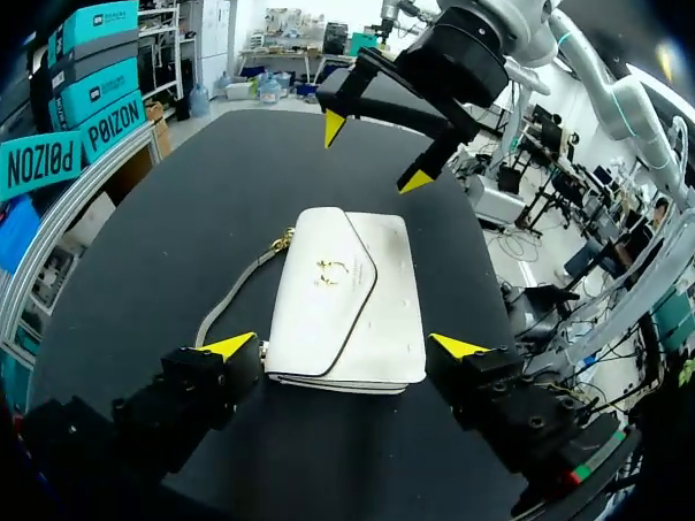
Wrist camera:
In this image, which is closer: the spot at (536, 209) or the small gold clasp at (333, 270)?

The small gold clasp at (333, 270), I think.

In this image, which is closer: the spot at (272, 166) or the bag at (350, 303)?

The bag at (350, 303), I think.

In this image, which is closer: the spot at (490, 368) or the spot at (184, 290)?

The spot at (490, 368), I think.

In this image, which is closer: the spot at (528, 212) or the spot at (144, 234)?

The spot at (144, 234), I think.

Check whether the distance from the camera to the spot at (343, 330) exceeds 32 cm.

No.

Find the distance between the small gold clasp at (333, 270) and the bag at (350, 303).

Best guess: 3.7 cm.

